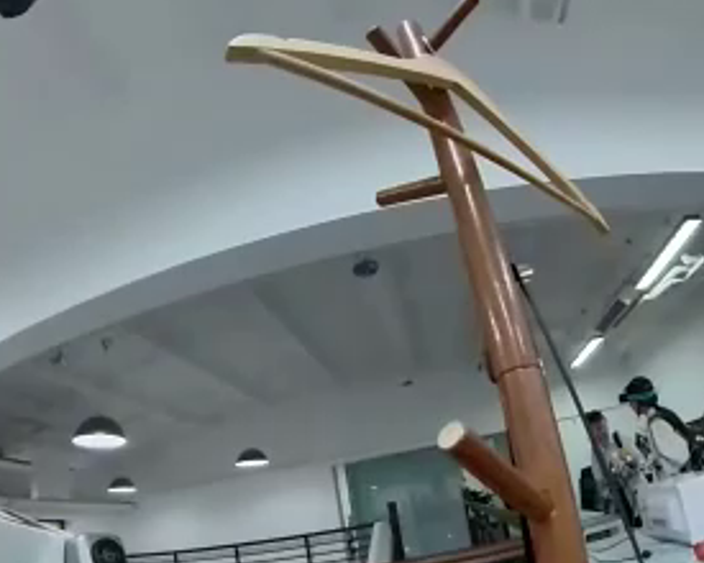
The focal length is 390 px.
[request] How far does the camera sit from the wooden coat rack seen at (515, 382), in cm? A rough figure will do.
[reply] 22
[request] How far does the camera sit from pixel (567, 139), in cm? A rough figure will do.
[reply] 144
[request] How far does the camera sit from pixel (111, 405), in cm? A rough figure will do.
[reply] 543
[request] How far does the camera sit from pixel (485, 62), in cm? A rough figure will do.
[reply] 182
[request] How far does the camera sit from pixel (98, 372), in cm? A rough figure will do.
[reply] 478
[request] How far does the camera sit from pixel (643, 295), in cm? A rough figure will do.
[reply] 340
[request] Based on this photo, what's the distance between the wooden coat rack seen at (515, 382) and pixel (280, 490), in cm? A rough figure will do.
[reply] 679
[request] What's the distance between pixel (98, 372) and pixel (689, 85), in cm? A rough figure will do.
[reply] 637
